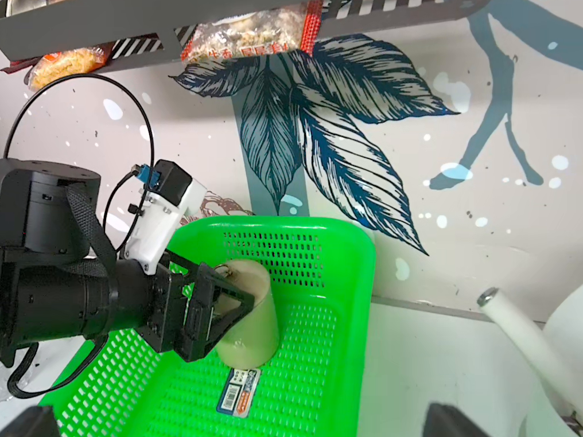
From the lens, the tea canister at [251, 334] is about 41.0 centimeters away.
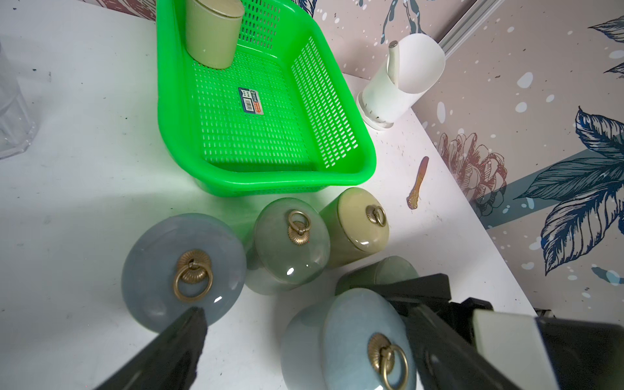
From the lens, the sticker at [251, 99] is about 38.0 centimeters away.
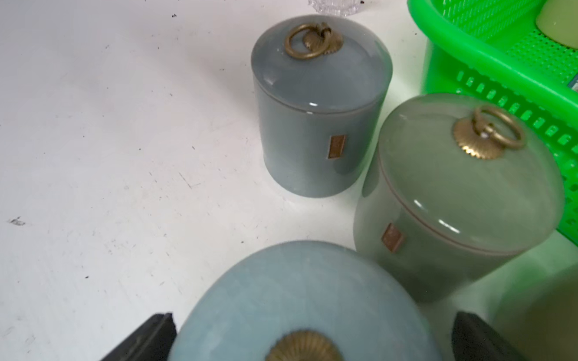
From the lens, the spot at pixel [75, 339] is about 16.8 centimeters away.
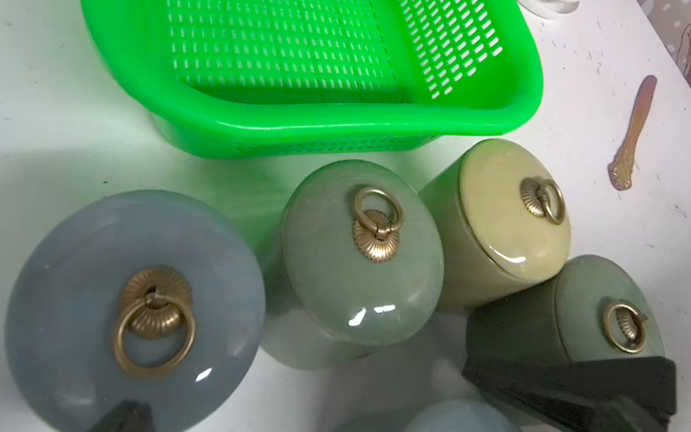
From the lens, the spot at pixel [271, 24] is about 33.9 centimeters away.
